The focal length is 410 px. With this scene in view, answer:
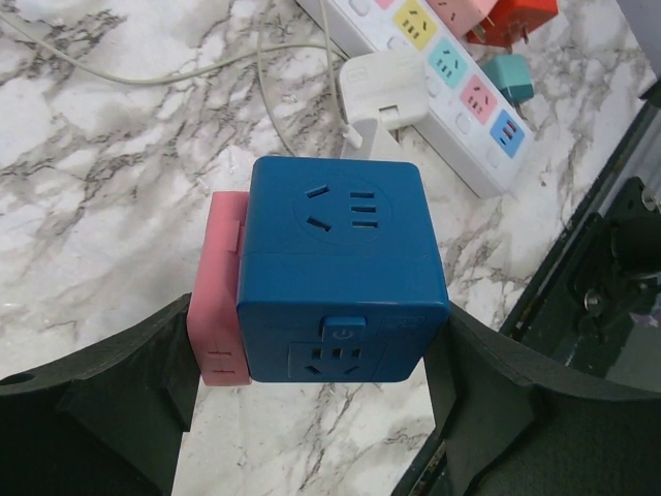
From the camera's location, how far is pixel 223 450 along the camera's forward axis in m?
0.26

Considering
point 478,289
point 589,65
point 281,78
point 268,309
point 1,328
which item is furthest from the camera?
point 589,65

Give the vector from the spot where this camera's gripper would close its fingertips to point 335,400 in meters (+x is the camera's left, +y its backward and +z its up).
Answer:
(-0.008, -0.149, -0.090)

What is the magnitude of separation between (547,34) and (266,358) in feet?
1.68

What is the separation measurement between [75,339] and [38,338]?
18 millimetres

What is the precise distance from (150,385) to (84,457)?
0.090 feet

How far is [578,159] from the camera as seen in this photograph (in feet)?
1.52

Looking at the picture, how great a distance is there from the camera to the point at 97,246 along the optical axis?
0.785 ft

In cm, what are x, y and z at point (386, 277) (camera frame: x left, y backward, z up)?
(-1.4, -11.1, -0.7)

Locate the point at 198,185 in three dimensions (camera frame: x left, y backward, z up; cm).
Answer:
(9.0, -26.9, 4.5)

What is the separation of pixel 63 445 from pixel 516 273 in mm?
401

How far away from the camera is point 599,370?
0.44 metres

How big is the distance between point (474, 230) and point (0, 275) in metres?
0.35

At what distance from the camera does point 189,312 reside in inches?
4.74

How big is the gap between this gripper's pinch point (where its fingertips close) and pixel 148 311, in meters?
0.15

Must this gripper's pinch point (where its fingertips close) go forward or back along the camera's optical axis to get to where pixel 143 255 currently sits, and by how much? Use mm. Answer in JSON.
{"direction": "forward", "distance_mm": 101}

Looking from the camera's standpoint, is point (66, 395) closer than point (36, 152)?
Yes

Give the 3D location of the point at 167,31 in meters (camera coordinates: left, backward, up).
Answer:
(0.112, -0.269, 0.149)

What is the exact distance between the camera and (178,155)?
265 millimetres

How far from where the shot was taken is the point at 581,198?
45.8 cm

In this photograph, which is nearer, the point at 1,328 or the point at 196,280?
the point at 196,280

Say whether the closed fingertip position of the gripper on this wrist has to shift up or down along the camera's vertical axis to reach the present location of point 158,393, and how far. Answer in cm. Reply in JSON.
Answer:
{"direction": "down", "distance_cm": 1.8}

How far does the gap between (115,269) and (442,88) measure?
11.09 inches

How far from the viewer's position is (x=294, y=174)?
0.436ft

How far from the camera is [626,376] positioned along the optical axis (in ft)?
1.51

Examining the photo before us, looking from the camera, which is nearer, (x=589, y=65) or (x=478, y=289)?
(x=478, y=289)

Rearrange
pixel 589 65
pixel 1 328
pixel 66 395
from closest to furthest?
pixel 66 395 → pixel 1 328 → pixel 589 65
